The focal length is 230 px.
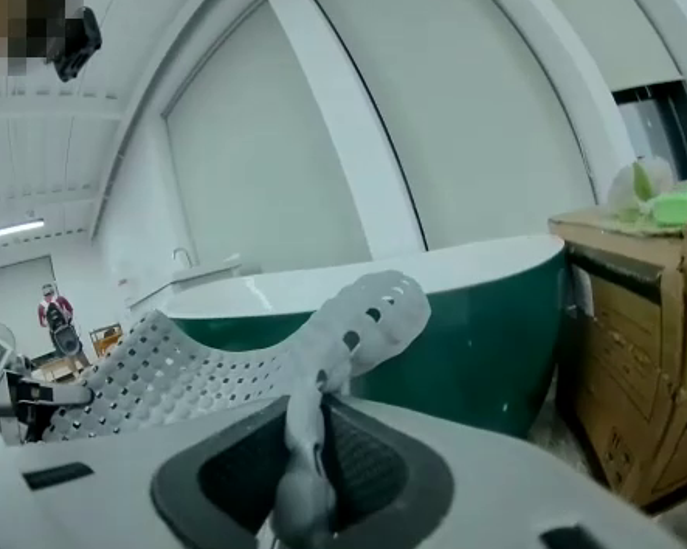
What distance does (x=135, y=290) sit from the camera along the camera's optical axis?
195.0cm

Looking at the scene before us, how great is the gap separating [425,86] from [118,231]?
3.775 m

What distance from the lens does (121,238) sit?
2309 mm

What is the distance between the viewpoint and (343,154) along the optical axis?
96.5cm

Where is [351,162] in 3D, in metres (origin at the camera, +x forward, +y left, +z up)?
(0.961, -0.042, 0.482)

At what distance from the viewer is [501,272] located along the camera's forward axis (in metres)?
0.618

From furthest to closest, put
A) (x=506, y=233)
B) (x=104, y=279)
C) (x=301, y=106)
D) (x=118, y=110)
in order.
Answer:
(x=104, y=279)
(x=118, y=110)
(x=301, y=106)
(x=506, y=233)

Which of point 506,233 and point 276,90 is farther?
point 276,90

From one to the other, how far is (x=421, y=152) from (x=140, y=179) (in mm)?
2558

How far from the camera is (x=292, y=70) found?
3.503 feet

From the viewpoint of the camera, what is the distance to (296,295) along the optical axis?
41.75 inches

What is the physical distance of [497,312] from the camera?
12.70 inches

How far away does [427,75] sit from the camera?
847 millimetres

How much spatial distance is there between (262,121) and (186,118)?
37.82 inches

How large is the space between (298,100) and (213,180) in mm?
873

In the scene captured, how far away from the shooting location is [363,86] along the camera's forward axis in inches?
37.72

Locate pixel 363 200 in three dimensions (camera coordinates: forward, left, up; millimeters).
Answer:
(979, -89, 312)

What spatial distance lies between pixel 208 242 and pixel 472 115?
1.865 meters

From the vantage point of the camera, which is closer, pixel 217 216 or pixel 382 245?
pixel 382 245

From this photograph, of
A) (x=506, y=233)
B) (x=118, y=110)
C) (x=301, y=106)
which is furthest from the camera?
(x=118, y=110)

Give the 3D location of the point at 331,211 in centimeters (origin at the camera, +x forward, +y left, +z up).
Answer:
(118.2, 5.9, 32.3)

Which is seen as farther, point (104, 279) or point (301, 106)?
point (104, 279)

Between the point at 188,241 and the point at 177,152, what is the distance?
83.6cm
